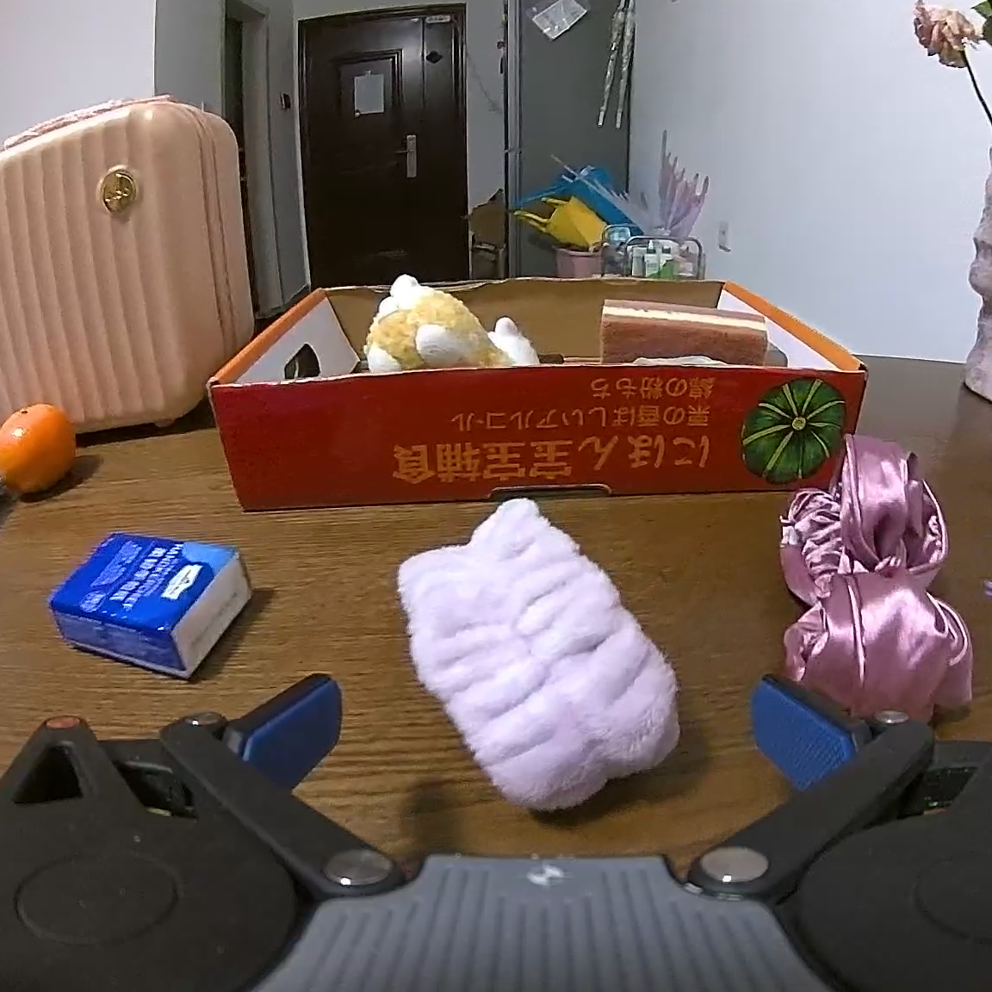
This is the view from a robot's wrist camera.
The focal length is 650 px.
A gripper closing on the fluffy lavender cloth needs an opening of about 5.4 centimetres.
